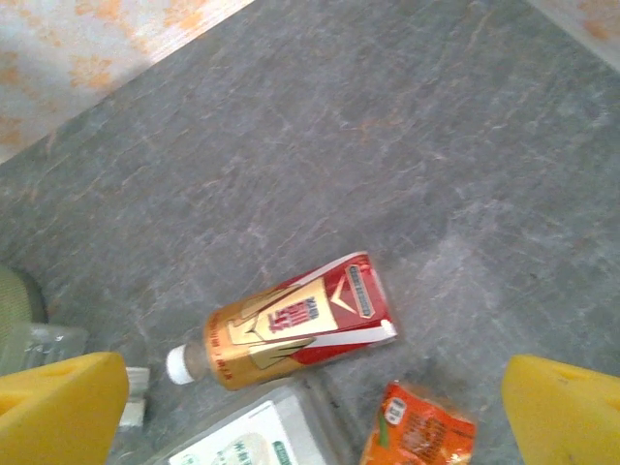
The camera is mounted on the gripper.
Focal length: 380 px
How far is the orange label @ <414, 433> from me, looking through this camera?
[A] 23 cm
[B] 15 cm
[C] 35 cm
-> [A]
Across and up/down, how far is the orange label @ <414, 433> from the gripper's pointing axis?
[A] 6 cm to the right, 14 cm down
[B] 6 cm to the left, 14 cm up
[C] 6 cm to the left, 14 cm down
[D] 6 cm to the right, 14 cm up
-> [A]
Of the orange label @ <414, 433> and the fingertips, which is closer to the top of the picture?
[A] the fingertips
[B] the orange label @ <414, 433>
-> [A]
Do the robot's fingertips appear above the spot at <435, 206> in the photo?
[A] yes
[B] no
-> [B]
